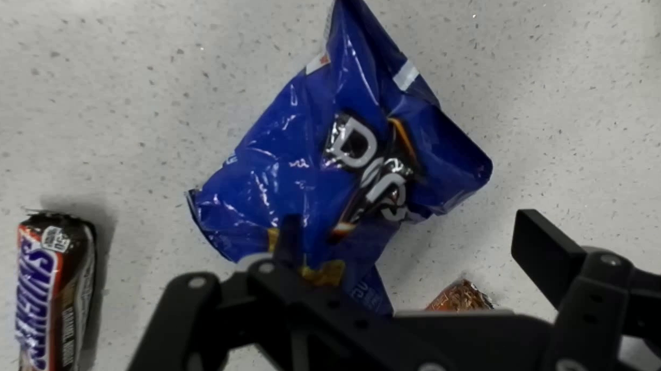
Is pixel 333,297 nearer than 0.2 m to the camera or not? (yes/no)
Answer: Yes.
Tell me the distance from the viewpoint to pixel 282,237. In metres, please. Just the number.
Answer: 0.136
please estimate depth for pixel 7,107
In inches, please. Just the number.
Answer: 6.8
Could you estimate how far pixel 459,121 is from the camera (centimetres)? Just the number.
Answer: 22.1
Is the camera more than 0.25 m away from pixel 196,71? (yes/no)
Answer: No.
